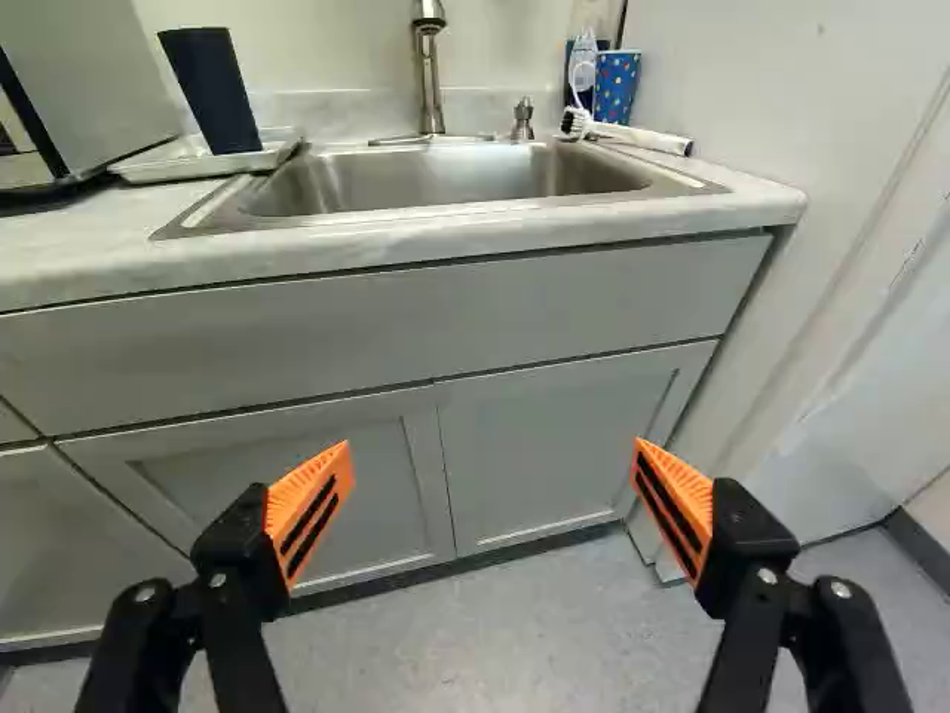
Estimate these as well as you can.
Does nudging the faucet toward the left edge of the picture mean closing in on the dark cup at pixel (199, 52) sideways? Yes
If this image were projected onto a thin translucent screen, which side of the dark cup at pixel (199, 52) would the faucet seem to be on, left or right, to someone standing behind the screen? Left
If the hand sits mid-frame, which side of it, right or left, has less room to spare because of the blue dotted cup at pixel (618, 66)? Right
